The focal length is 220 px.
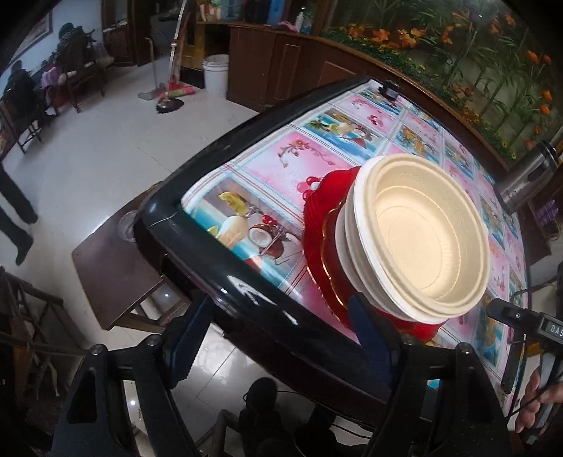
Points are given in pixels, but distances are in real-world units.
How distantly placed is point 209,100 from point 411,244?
6.489 ft

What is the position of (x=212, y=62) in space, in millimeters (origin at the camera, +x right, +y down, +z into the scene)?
(-593, -1502, 1333)

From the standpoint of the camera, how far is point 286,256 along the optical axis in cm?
21.7

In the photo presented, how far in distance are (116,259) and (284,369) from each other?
19.15 inches

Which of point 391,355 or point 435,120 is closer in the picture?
point 391,355

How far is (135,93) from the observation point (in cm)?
155.9

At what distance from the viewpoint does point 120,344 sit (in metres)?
0.673

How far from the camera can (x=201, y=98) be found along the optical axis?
1566 millimetres

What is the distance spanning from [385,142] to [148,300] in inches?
38.23

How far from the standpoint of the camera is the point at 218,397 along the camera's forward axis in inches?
27.16

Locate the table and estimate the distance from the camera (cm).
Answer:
(224,278), 19.6 cm

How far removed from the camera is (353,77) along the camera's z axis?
535 mm

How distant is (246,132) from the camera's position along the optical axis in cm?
29.8

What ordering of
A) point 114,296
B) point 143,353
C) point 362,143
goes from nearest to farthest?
point 143,353, point 362,143, point 114,296

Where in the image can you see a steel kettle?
(524,176)

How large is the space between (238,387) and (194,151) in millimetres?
1342

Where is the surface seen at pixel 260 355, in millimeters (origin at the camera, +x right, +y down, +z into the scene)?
(-19, 112, 183)

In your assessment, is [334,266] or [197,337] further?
[334,266]

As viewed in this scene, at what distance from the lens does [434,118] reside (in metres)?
0.538
